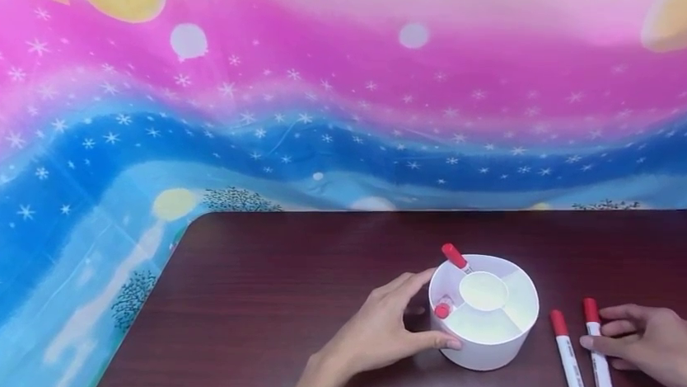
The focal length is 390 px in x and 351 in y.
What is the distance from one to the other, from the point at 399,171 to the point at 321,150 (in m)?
0.120

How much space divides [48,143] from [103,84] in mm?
102

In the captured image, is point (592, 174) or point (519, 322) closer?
point (519, 322)

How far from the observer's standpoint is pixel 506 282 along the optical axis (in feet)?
1.396

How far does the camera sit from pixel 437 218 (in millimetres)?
671

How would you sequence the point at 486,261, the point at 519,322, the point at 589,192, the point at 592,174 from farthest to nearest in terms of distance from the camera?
the point at 589,192
the point at 592,174
the point at 486,261
the point at 519,322

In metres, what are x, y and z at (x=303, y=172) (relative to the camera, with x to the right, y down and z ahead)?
(-0.061, -0.036, 0.594)

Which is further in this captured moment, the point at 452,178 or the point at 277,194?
the point at 277,194

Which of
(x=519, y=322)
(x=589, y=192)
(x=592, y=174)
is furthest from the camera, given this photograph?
(x=589, y=192)

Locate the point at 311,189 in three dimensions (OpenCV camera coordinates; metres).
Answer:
(-0.051, -0.007, 0.625)

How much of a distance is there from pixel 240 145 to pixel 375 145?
0.181 meters

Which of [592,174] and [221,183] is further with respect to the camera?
[221,183]

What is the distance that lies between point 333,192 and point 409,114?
9.43 inches

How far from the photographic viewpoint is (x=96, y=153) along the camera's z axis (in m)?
0.558

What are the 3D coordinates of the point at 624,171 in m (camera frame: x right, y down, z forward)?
(0.400, -0.034, 0.527)

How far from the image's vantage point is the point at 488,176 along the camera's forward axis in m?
0.521

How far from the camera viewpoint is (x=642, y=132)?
42.8 cm

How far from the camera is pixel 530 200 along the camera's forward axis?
60.1cm

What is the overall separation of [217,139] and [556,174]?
0.461 metres

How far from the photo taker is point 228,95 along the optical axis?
0.478 metres

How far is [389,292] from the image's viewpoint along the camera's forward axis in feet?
1.442

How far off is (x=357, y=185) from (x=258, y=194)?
0.564 ft

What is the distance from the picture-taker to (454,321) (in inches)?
16.19
